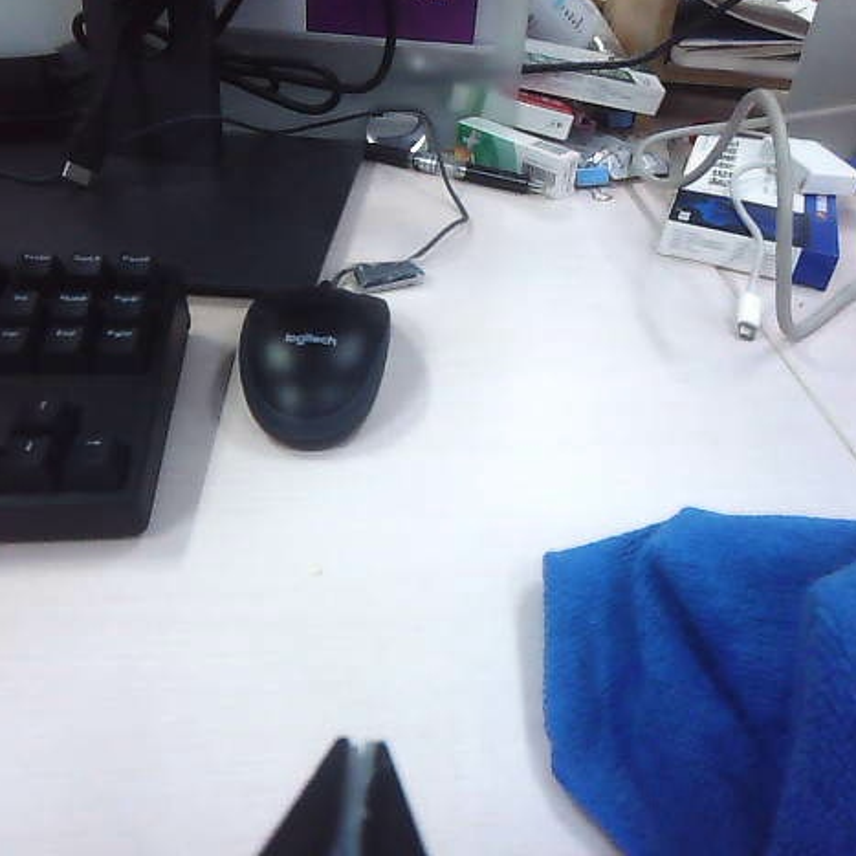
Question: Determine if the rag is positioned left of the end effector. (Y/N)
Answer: N

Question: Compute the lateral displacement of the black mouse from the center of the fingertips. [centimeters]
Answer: 4.1 centimeters left

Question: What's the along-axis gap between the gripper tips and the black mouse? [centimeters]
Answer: ~22.7 centimeters

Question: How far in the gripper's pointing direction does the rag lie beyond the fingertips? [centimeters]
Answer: ~9.6 centimeters

